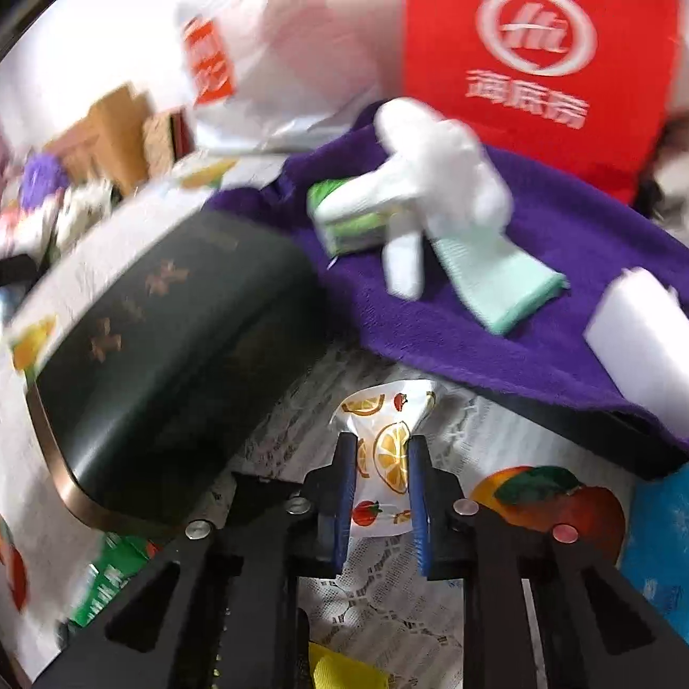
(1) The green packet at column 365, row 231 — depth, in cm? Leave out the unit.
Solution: 17.4
